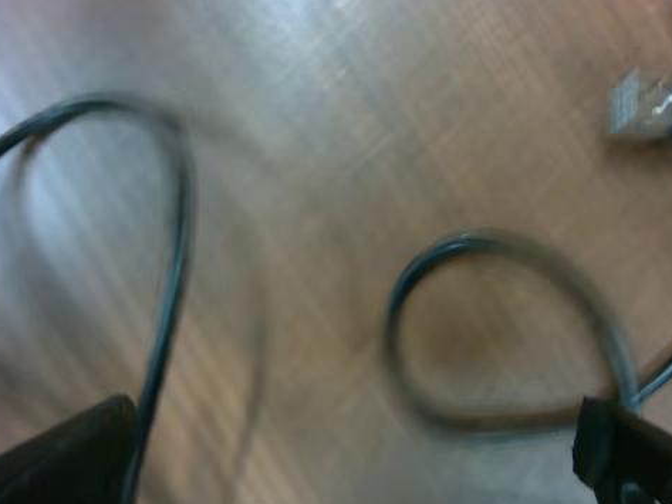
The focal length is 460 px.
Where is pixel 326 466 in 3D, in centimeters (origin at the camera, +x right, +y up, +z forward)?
(-0.3, -5.7, 12.3)

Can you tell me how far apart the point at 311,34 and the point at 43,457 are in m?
0.104

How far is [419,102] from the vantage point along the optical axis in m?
0.116

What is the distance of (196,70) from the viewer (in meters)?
0.119

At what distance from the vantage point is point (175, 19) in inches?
4.69

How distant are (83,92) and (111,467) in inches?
3.59

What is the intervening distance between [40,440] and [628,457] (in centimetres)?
9.6

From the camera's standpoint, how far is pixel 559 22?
0.113 m

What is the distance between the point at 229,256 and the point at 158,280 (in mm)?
20

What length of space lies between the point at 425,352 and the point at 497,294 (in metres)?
0.024

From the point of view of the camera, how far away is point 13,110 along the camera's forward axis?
0.404ft

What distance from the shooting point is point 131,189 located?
12.2 cm

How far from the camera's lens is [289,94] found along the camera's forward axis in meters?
0.118

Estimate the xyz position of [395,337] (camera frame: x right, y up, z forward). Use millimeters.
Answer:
(16, -22, 120)

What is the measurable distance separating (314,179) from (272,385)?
5.5 centimetres

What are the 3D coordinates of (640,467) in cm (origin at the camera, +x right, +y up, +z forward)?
(5.0, -3.6, 7.3)

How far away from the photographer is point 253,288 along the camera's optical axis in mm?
122

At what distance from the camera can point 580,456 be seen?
0.093 m
